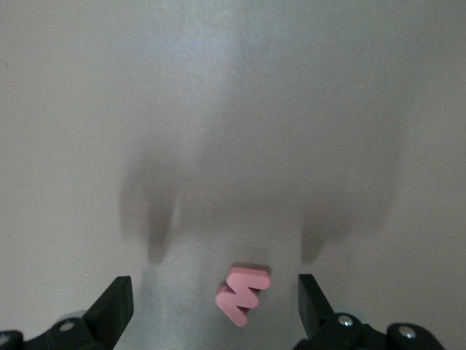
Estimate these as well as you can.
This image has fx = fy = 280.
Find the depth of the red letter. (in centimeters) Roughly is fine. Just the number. 17
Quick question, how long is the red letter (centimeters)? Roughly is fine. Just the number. 3
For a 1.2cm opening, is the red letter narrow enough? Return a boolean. False
